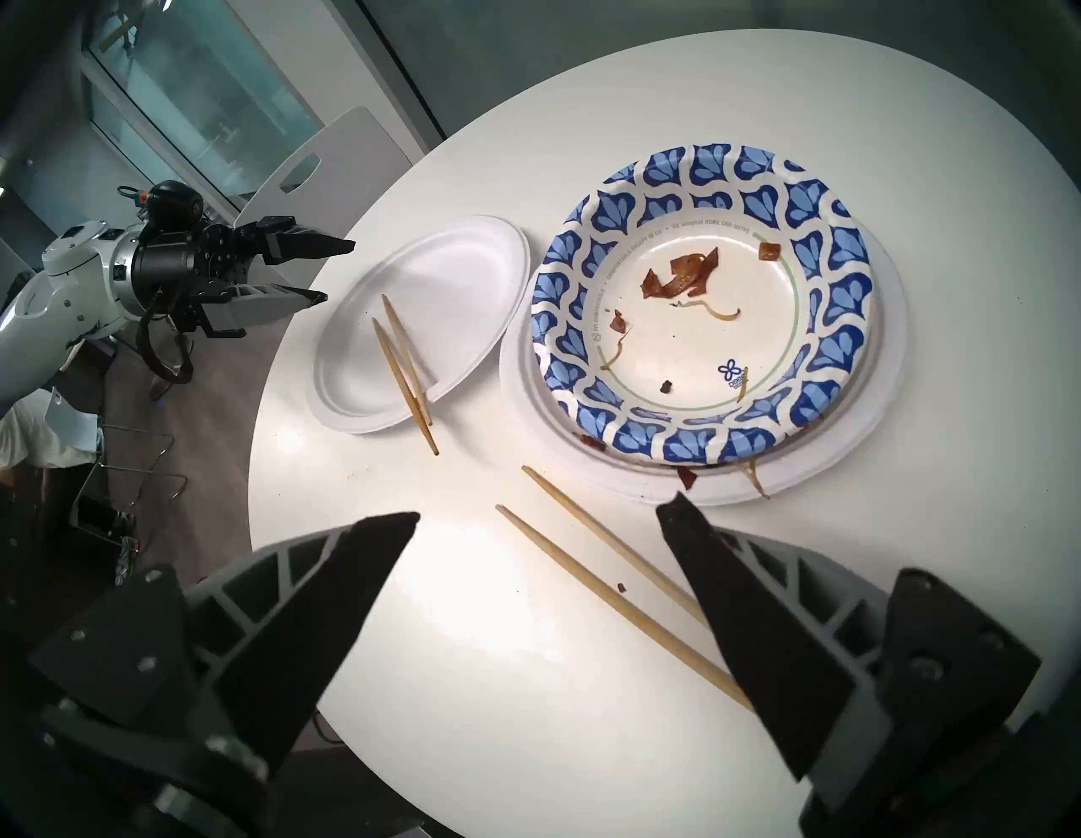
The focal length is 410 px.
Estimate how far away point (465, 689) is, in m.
0.215
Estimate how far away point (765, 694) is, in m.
0.065
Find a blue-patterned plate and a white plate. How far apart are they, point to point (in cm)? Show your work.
Blue-patterned plate: pixel (688, 199), depth ≈ 23.8 cm
White plate: pixel (456, 283), depth ≈ 40.2 cm
Difference across the image ≈ 17.2 cm
Depth difference = 40.2 − 23.8 = 16.4 cm
Straight-line distance = √(difference across the image² + depth difference²) = √(17.2² + 16.4²) = 23.8 cm
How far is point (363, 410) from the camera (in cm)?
35.6
